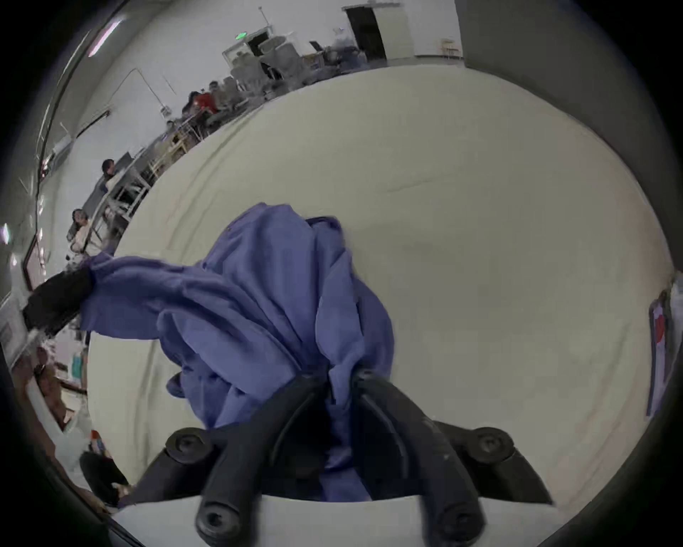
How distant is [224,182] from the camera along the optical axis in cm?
33.7
